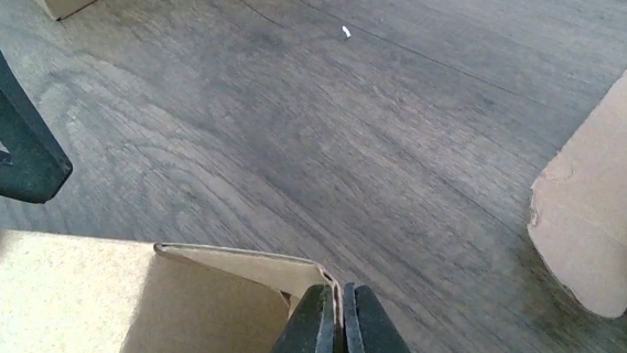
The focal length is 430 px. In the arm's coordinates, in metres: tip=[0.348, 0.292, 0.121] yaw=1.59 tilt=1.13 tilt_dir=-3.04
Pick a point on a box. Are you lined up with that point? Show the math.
Box: at (106, 330)
Where the gripper would land if lowered straight down: (337, 311)
Gap right in the image ≈ -0.040 m
Gap up in the image ≈ -0.009 m
Image right, in the arm's axes = (cos(yaw), sin(yaw)) = (cos(1.59), sin(1.59)) = (-0.019, 1.000)
Image up, in the arm's axes = (-sin(yaw), cos(yaw)) = (-1.000, -0.019)
Move = gap right × image right + gap up × image up = -0.040 × (-0.019, 1.000) + (-0.009) × (-1.000, -0.019) = (0.010, -0.040) m
Goal = tip + move = (0.348, 0.292) + (0.010, -0.040) = (0.358, 0.252) m
Distance to move = √(0.010² + (-0.040)²) = 0.041 m
Lined up (within 0.02 m)? 0.041 ≥ 0.02, so no
